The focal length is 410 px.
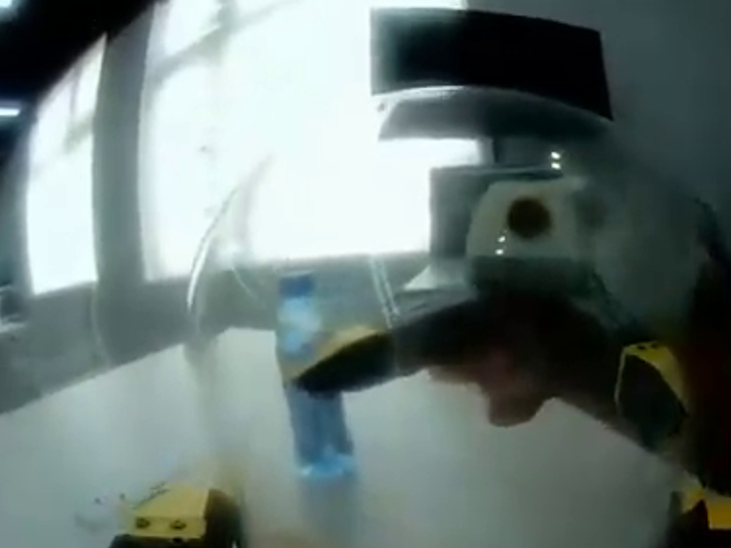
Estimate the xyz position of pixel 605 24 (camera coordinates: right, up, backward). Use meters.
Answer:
(0.679, 0.810, -0.954)

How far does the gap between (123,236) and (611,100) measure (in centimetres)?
245.8

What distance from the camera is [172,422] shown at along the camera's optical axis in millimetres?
606

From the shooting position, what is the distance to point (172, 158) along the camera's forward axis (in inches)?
76.28

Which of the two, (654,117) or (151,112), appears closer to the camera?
(654,117)

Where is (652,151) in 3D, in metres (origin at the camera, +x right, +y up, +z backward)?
(0.782, 0.377, -0.928)

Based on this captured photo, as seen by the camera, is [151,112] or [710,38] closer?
[710,38]

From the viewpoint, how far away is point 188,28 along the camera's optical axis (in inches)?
74.02

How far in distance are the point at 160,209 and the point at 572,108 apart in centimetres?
193.7

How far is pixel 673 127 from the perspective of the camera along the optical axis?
887 mm

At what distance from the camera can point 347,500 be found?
36.2 cm

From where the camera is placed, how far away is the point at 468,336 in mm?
228

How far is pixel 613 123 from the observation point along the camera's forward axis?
3.179 feet

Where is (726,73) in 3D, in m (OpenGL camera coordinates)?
(1.012, 0.660, -0.771)

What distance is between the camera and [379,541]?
0.295m

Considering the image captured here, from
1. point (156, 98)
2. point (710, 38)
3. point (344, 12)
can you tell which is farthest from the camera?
point (156, 98)

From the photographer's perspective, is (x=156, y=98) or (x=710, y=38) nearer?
(x=710, y=38)

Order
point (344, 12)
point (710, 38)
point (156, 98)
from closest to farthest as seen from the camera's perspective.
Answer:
1. point (710, 38)
2. point (344, 12)
3. point (156, 98)

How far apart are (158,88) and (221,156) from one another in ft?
2.555

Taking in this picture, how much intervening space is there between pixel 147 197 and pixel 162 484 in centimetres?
201.5

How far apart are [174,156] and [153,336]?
949 millimetres

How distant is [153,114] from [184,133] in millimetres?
368

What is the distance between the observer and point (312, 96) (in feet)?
5.085
